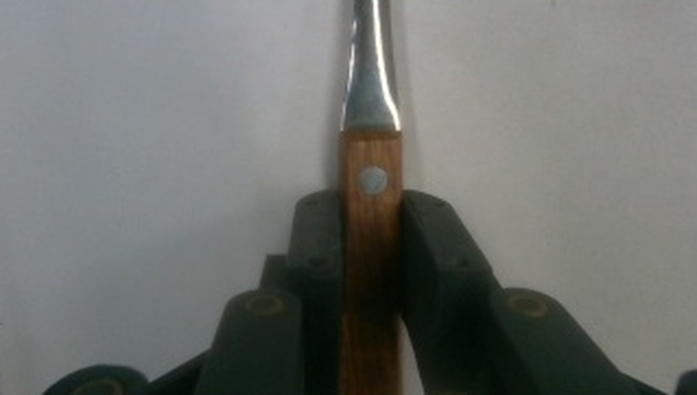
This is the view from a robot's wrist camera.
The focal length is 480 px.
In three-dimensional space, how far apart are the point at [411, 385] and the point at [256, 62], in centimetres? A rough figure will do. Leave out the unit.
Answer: 8
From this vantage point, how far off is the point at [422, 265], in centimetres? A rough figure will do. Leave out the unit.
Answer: 8
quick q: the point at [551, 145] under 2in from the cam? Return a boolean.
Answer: false
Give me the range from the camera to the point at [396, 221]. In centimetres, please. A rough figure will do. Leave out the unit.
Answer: 9
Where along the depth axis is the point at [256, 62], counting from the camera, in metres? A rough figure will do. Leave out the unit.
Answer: 0.11
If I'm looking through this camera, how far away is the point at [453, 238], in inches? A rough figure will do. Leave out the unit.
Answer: 3
